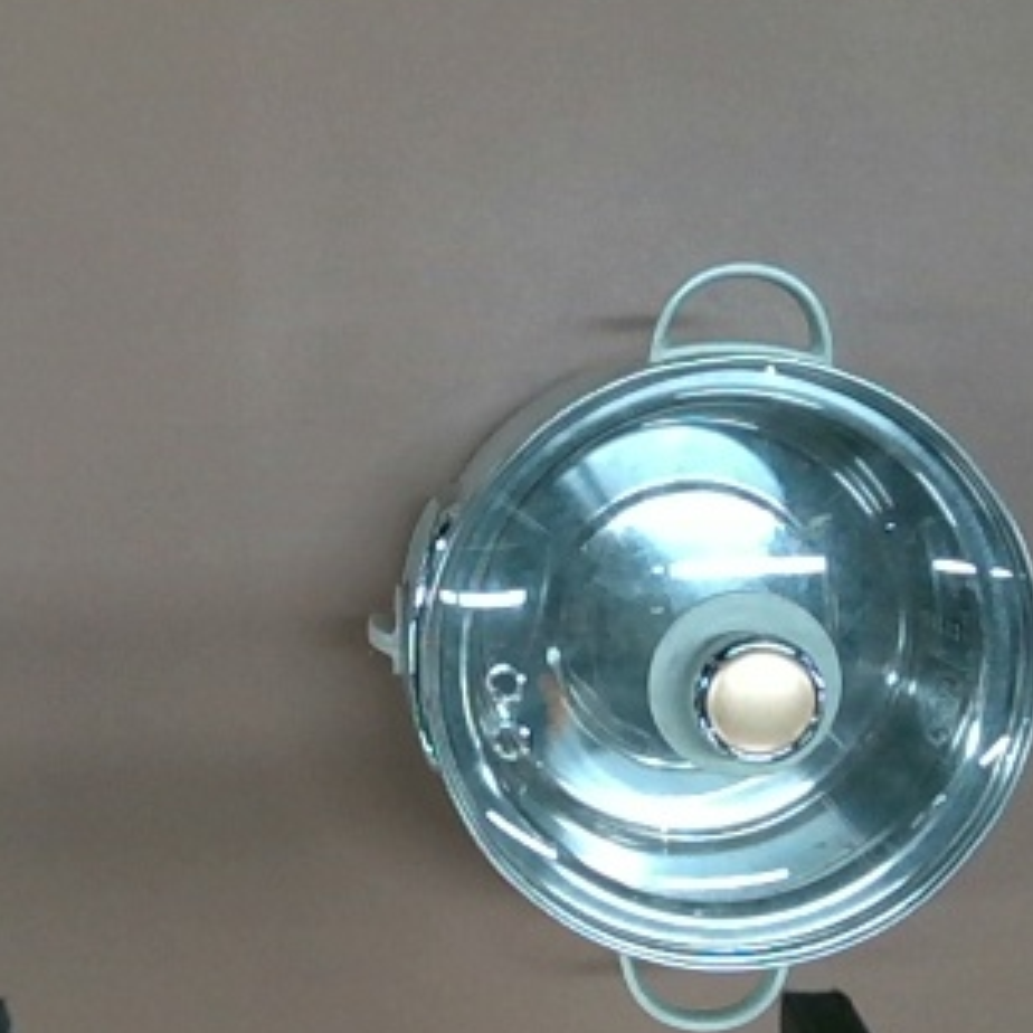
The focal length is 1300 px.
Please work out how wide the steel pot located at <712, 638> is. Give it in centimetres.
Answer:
around 24.1 centimetres
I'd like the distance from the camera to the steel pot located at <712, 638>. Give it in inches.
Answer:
around 18.0 inches
